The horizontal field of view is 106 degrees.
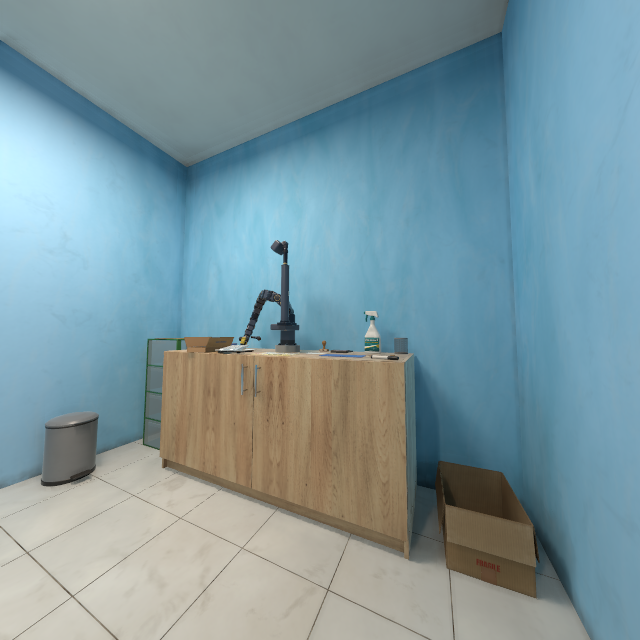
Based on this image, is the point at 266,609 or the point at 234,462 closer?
the point at 266,609

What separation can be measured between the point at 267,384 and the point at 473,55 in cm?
232.2

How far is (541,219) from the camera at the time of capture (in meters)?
0.980

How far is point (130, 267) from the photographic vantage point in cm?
207.6

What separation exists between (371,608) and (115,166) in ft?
10.295

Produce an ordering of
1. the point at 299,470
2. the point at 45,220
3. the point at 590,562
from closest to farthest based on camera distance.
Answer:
the point at 590,562, the point at 299,470, the point at 45,220

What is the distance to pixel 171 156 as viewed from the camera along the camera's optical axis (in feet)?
7.969

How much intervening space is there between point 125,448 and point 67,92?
268.8 centimetres

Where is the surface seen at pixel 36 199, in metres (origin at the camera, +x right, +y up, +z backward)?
(-1.863, 0.792, -1.589)

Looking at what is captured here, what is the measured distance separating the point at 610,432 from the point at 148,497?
199.5 centimetres

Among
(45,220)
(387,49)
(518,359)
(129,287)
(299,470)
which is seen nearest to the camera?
(299,470)

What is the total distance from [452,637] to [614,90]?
1.553 m

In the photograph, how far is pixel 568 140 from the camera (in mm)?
777

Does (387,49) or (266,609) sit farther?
(387,49)

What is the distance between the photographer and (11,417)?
1.474m

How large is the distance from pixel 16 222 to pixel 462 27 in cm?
293.5

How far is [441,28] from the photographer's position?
1.410 m

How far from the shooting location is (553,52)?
2.803ft

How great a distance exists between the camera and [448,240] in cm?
148.0

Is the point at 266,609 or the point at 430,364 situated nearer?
the point at 266,609

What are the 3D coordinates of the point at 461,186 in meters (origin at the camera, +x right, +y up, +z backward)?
(0.858, 0.810, -1.467)

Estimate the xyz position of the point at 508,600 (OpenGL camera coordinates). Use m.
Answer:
(0.652, -0.970, -0.836)

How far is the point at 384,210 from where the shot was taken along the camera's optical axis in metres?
1.657
